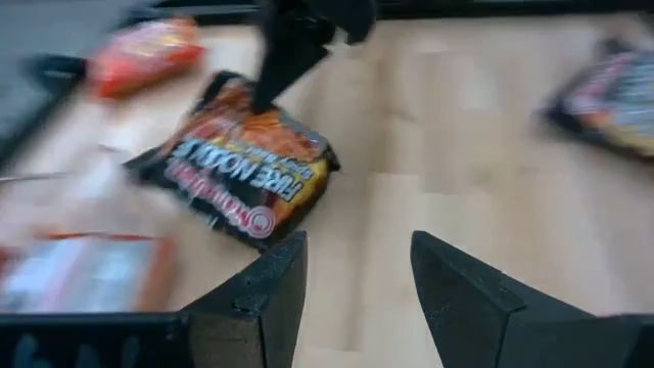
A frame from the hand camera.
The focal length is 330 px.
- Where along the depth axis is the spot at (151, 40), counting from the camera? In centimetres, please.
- Maybe 41.9 centimetres.
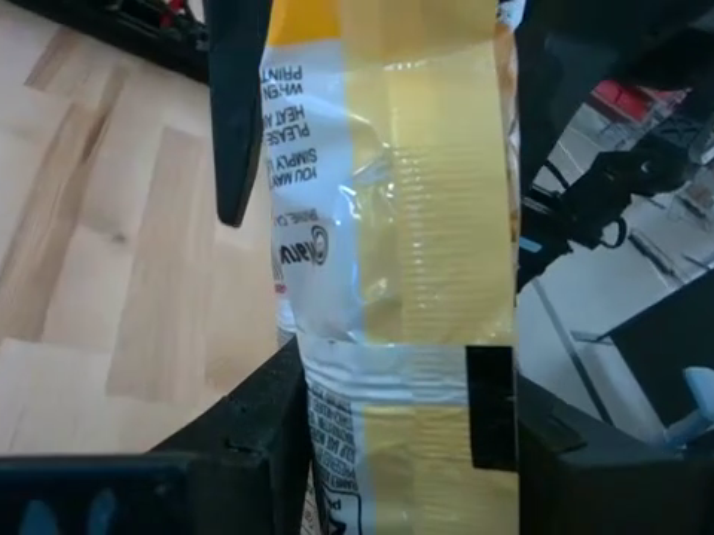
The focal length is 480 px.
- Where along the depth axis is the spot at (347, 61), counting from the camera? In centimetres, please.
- Maybe 7.1 centimetres.
